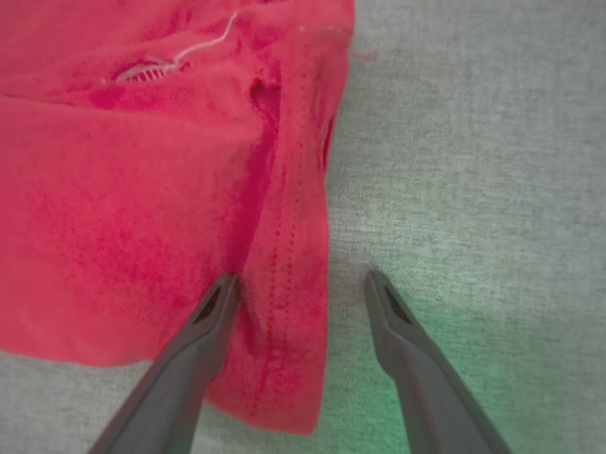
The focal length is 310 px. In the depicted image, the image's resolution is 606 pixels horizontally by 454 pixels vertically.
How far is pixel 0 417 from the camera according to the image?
0.105 metres

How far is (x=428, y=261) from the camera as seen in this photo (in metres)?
0.102

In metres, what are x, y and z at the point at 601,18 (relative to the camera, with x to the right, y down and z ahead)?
(0.112, -0.079, 0.113)

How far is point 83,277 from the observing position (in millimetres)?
103

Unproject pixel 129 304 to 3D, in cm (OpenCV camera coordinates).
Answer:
(-5.8, 2.6, 10.1)

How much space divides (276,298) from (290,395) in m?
0.031

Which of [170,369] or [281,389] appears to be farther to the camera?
[281,389]

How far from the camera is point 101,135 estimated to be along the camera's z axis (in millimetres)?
105

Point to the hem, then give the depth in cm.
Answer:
(287, 278), 9.6 cm

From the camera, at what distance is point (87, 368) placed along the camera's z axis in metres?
0.103

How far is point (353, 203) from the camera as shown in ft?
0.343

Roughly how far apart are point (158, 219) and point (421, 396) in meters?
0.091

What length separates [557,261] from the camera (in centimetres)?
10.1

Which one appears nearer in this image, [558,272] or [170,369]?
[170,369]

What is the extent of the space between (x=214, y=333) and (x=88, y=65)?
10.8 centimetres

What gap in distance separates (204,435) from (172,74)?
12.3 centimetres

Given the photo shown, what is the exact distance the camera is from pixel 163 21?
4.39 inches
